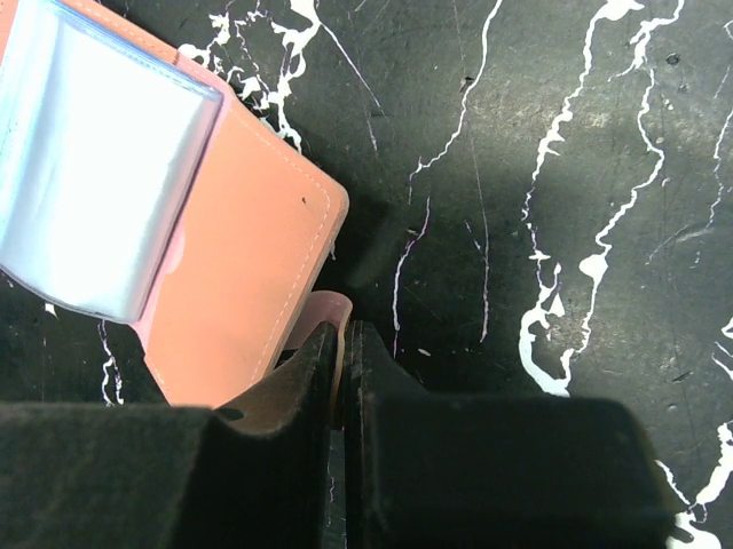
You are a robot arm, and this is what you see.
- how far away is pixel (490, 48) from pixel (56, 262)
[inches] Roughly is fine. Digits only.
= 6
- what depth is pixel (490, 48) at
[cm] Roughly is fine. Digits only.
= 12
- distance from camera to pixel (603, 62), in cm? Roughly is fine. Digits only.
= 12
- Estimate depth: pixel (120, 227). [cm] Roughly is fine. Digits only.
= 15
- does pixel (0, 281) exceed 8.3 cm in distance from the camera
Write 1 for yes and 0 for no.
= 1
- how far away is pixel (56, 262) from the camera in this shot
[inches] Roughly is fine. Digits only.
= 6
